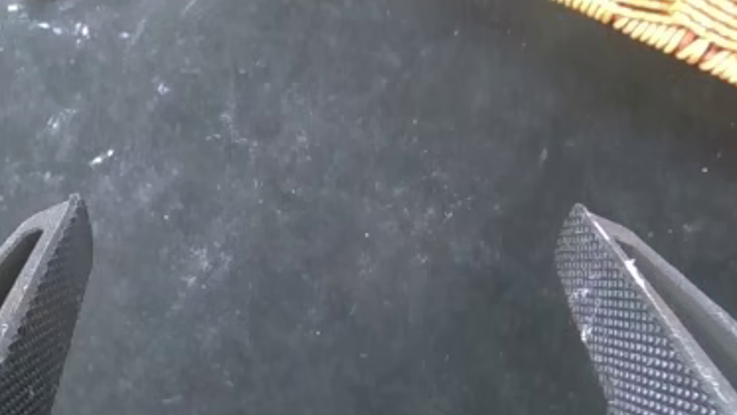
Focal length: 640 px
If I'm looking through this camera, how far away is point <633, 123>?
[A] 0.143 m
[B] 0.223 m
B
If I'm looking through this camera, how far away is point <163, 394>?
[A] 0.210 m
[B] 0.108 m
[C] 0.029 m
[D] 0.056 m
A
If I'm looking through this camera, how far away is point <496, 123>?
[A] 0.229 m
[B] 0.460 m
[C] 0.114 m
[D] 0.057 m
A
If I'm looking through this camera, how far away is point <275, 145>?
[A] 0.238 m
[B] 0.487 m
A
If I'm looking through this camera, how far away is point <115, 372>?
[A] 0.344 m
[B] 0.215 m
B
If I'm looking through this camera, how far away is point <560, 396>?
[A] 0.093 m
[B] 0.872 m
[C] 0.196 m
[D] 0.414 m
C
